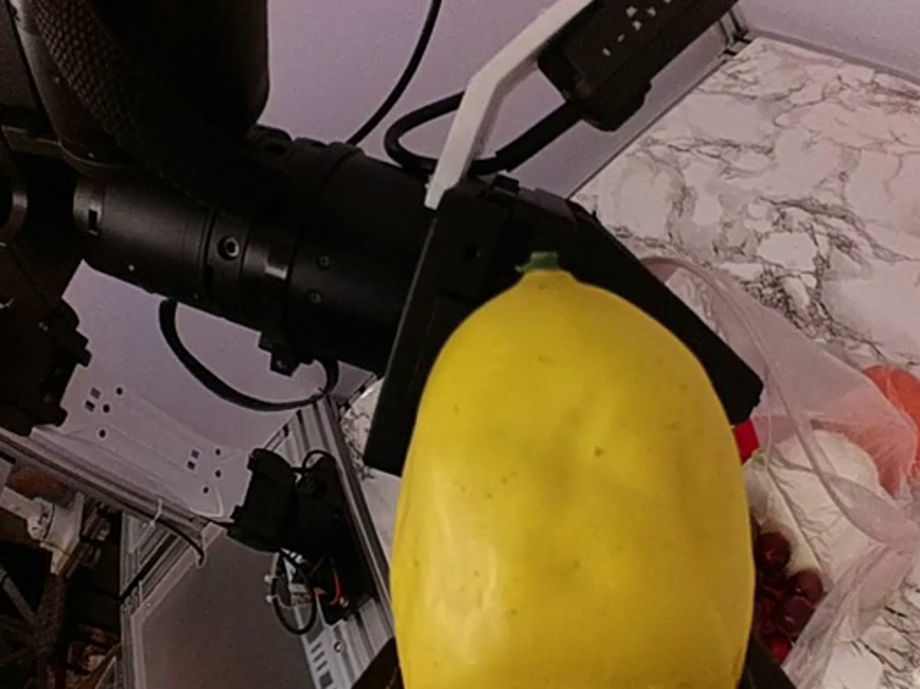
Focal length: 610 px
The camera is 15.7in above the table.
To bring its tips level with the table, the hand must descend 12.0in.
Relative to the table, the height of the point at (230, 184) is 14.5in.
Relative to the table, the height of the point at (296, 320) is 13.1in.
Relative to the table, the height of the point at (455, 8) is 9.3in.
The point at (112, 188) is 15.3in above the table.
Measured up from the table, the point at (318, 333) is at 12.9in.
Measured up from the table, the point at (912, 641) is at 0.0in.
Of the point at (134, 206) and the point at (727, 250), the point at (134, 206) is higher.
